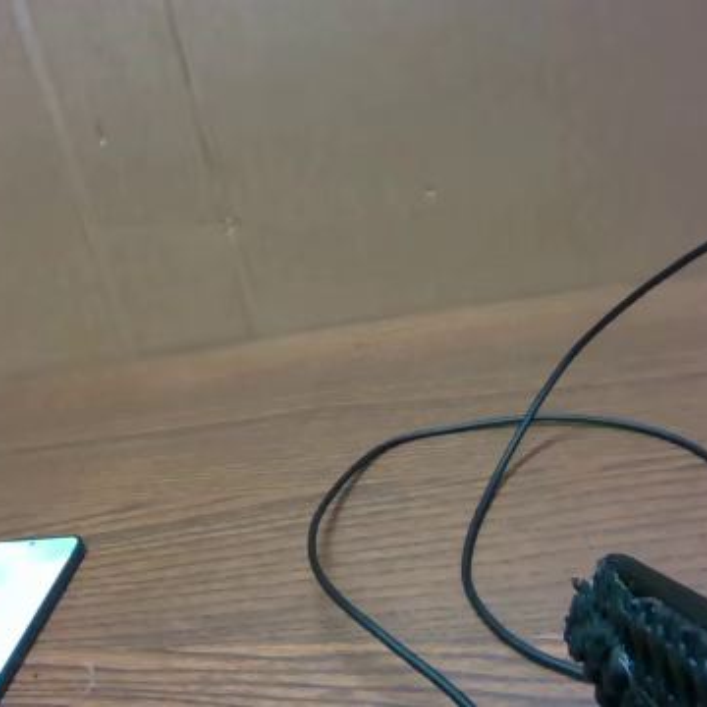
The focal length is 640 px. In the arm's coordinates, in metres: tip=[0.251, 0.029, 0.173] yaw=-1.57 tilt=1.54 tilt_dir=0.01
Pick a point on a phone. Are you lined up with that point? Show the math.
Phone: at (16, 580)
Where the gripper would land, going straight down: below the picture
Error right in the picture: about -0.213 m
Error up in the picture: about 0.215 m
Picture right, in the arm's axes = (cos(yaw), sin(yaw)) = (cos(-1.57), sin(-1.57)) = (0.001, -1.000)
Picture up, in the arm's axes = (-sin(yaw), cos(yaw)) = (1.000, 0.001)
Move = error right * picture right + error up * picture up = -0.213 * (0.001, -1.000) + 0.215 * (1.000, 0.001) = (0.215, 0.213) m
New position = tip + move = (0.251, 0.029) + (0.215, 0.213) = (0.466, 0.242) m
Distance to move = sqrt(0.215^2 + 0.213^2) = 0.303 m
Lined up (within 0.02 m)? 0.303 >= 0.02, so no
